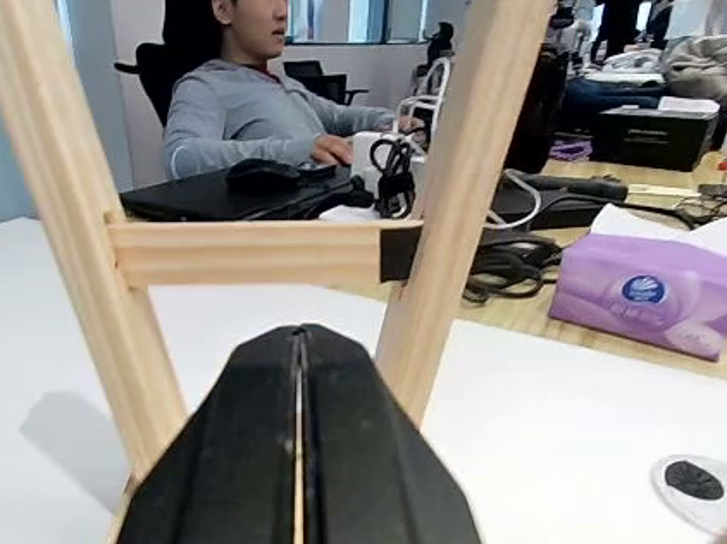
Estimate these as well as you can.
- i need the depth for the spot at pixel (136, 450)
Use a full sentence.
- The spot at pixel (136, 450) appears at a camera distance of 20.4 cm.
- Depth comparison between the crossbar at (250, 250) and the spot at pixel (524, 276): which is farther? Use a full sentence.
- Between the crossbar at (250, 250) and the spot at pixel (524, 276), the object deeper in the scene is the spot at pixel (524, 276).
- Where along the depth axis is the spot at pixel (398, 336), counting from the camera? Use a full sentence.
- In camera coordinates, the spot at pixel (398, 336) has a depth of 21.0 cm.
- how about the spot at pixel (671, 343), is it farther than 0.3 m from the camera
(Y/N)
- Y
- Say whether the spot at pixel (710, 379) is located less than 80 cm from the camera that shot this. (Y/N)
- Y
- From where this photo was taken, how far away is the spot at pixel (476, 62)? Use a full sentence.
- Along the camera's viewing axis, the spot at pixel (476, 62) is 18.3 cm out.
